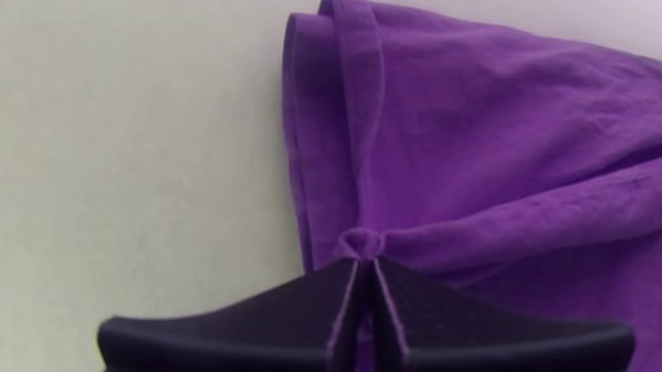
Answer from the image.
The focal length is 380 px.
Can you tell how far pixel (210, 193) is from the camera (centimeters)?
15.6 centimeters.
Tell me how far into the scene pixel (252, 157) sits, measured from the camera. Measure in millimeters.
163 millimeters.
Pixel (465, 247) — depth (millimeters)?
141 millimeters.
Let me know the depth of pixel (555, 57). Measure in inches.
7.3 inches.
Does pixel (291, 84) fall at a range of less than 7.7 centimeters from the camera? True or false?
False.
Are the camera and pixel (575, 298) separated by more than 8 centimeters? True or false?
True.
